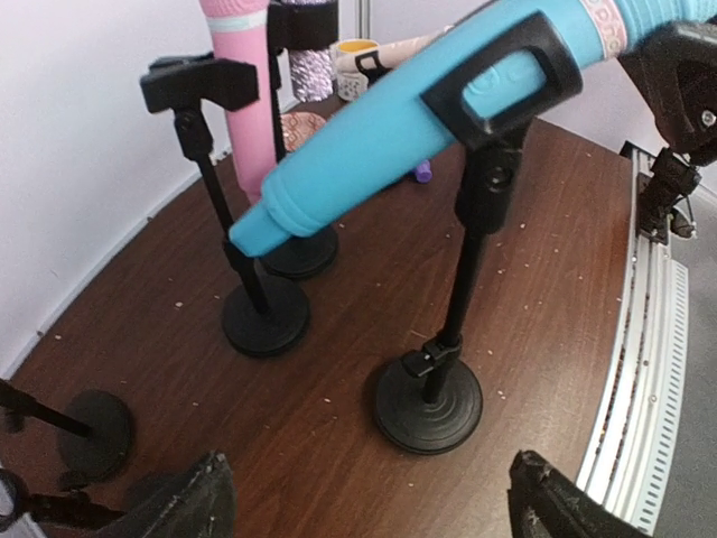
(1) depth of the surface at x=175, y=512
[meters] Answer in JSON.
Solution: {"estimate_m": 0.062}
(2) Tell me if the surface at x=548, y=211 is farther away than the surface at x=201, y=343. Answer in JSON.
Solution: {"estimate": true}
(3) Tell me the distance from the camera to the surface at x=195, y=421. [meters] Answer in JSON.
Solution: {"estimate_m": 0.372}
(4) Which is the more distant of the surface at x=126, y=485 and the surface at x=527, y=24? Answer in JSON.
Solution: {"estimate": "surface at x=126, y=485"}
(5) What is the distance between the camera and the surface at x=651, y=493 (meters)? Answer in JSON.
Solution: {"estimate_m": 0.308}
